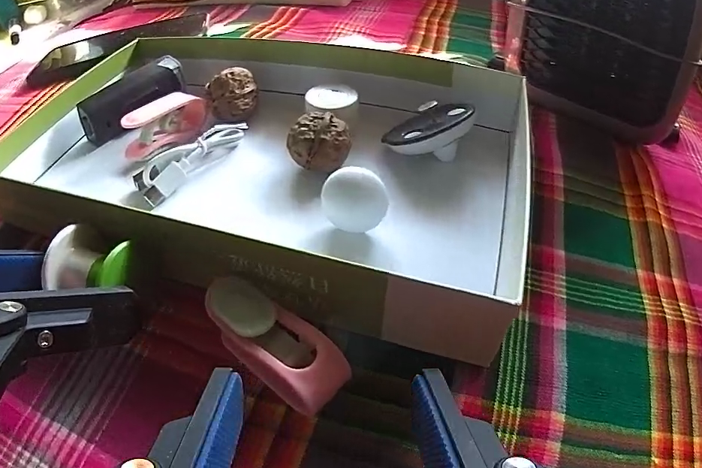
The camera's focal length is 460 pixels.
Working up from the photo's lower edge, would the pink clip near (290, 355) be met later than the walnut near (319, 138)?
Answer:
No
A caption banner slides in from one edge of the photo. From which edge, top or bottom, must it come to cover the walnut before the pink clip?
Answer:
Top
